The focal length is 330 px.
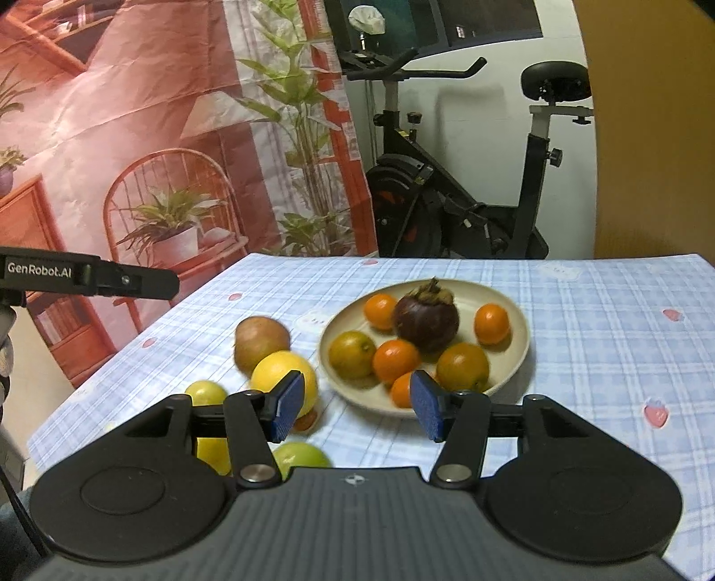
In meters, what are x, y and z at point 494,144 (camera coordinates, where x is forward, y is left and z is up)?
(1.104, -0.539, 0.568)

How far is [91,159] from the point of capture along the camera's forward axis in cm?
62.5

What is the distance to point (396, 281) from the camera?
44.2cm

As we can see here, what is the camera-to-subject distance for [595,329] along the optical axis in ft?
0.876

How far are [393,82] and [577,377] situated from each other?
1.133 meters

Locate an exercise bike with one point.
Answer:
(468, 195)

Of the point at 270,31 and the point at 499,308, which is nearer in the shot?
the point at 499,308

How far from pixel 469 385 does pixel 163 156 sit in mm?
920

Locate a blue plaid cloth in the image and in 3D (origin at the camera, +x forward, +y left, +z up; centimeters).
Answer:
[604, 339], at (25.0, -23.9, -4.4)

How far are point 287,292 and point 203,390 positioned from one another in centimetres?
24.4

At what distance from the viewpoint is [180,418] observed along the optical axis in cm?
7.4

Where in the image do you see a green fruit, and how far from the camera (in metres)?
(301, 456), 0.186 metres

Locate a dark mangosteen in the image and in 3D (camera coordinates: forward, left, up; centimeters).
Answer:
(426, 319), at (26.8, -6.0, -2.1)

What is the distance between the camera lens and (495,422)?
8.3cm

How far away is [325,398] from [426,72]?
123.3cm

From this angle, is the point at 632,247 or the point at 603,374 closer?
the point at 603,374

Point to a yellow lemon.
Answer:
(279, 373)

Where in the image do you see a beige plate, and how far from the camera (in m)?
[521, 353], 0.238 m

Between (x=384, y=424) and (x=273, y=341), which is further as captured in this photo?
(x=273, y=341)

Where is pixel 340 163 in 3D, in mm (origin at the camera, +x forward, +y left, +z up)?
(1107, 44, 455)

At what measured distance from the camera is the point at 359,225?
122.1cm

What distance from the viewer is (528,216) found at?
2.850ft

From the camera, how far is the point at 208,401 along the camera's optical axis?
24.9 centimetres
